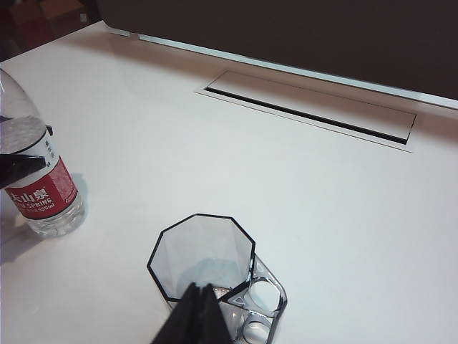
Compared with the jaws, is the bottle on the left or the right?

left

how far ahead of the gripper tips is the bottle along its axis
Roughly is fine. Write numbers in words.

twenty centimetres

